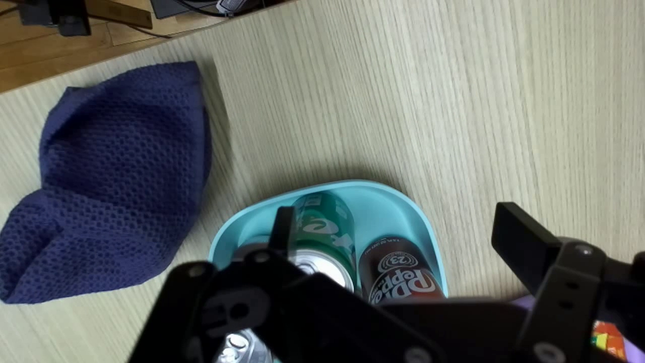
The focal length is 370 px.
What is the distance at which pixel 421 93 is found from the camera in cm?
28.8

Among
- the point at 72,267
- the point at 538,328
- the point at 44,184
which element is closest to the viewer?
the point at 538,328

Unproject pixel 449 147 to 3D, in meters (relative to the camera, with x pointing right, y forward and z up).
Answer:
(0.101, 0.301, 0.027)

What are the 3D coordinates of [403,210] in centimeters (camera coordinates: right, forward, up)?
(6.6, 31.3, -2.4)

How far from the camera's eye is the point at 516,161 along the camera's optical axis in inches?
11.90

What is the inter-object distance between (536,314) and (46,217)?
0.951 feet

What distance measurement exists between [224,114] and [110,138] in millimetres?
85

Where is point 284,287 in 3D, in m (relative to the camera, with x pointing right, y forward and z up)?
(-0.010, 0.096, -0.027)

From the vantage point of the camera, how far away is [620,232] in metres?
0.318

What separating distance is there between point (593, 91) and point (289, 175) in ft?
0.804

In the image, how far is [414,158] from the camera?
0.305 meters

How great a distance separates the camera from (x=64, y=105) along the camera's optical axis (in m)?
0.250

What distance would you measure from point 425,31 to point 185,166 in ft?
0.665

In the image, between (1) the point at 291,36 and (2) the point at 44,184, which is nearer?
(2) the point at 44,184

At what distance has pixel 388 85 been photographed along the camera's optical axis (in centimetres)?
28.7

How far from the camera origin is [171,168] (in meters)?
0.265

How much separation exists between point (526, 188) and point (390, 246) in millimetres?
124

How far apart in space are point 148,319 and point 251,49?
235mm

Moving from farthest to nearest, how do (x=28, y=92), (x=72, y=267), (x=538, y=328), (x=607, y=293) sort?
1. (x=28, y=92)
2. (x=72, y=267)
3. (x=607, y=293)
4. (x=538, y=328)

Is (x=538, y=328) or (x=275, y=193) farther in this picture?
(x=275, y=193)

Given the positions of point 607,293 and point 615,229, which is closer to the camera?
point 607,293

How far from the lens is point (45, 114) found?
0.301 meters

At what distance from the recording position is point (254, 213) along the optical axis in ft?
1.034
